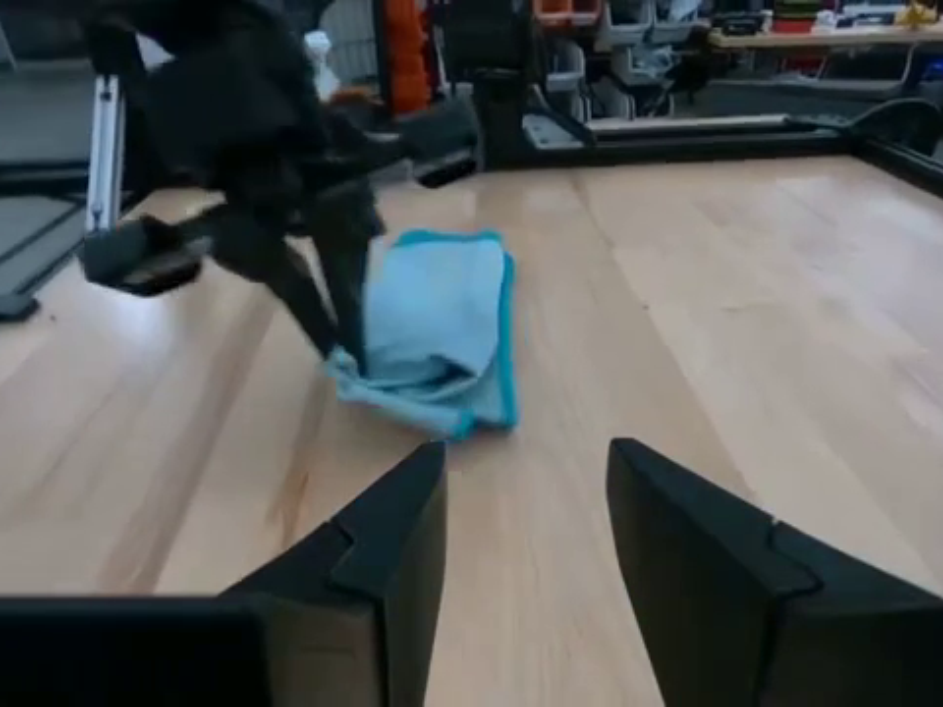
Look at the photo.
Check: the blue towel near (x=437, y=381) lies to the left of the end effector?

Yes

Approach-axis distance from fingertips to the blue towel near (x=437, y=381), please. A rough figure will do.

7 inches

